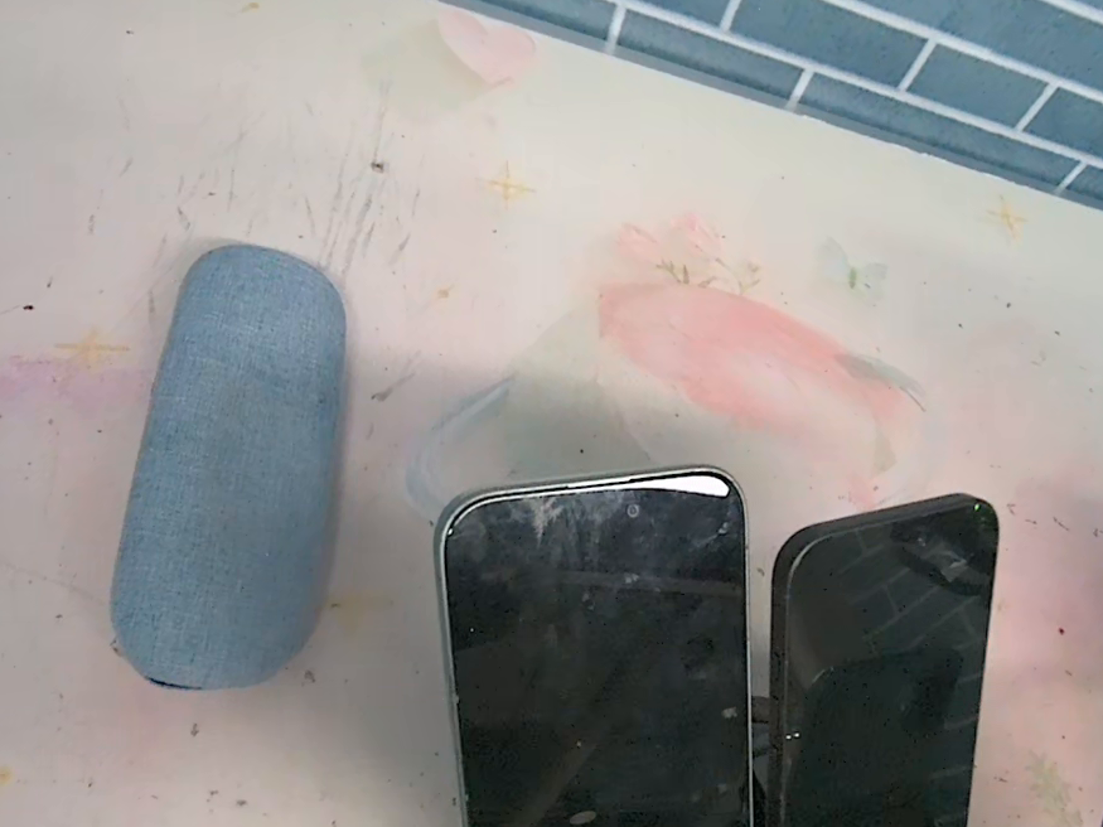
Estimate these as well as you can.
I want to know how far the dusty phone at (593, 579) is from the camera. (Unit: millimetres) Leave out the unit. 185
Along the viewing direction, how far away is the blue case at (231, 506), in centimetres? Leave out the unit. 28.0
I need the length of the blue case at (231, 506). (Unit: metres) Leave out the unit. 0.158
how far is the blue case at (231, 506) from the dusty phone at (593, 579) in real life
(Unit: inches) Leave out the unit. 6.2
